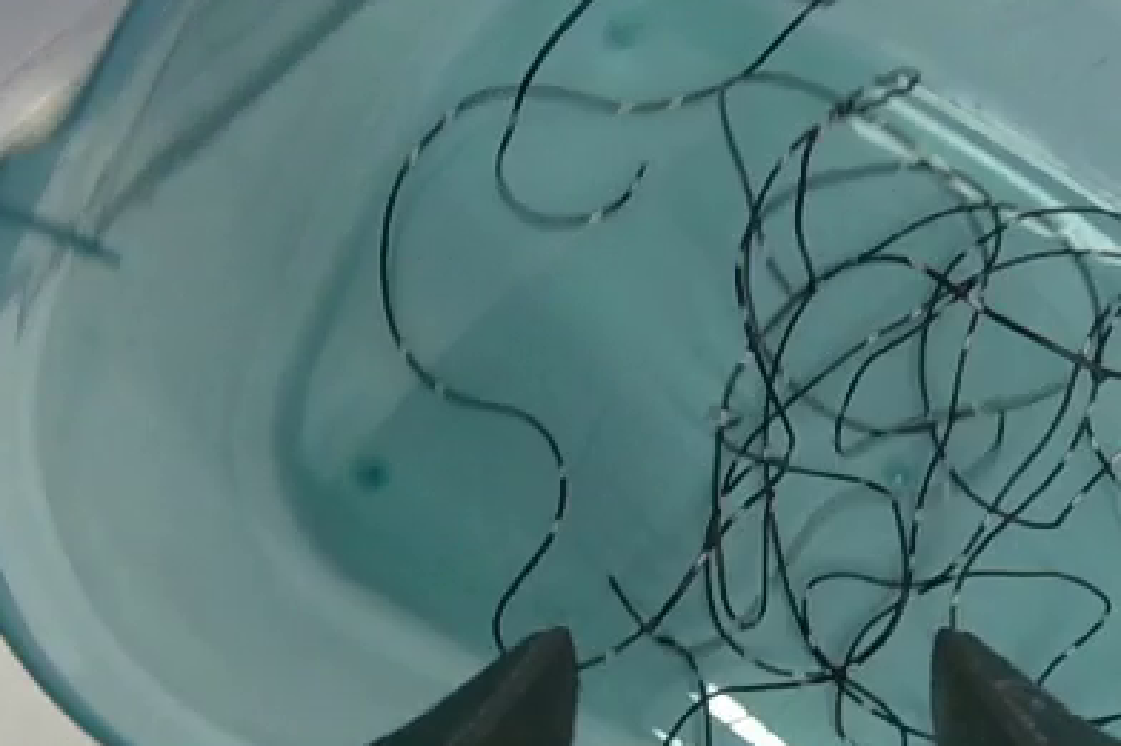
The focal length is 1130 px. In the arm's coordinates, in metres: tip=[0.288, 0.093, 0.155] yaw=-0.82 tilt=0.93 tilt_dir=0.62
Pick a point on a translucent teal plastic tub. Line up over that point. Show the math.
Translucent teal plastic tub: pixel (384, 350)
Going straight down, the gripper lands at: (617, 609)
Gap right in the image ≈ -0.059 m
Gap up in the image ≈ 0.064 m
Image right, in the arm's axes = (cos(yaw), sin(yaw)) = (cos(-0.82), sin(-0.82)) = (0.682, -0.731)
Image up, in the arm's axes = (-sin(yaw), cos(yaw)) = (0.731, 0.682)
Move = gap right × image right + gap up × image up = -0.059 × (0.682, -0.731) + 0.064 × (0.731, 0.682) = (0.007, 0.087) m
Goal = tip + move = (0.288, 0.093) + (0.007, 0.087) = (0.295, 0.180) m
Length of the move = √(0.007² + 0.087²) = 0.087 m
Lined up before moving (within 0.02 m)? 0.087 ≥ 0.02, so no
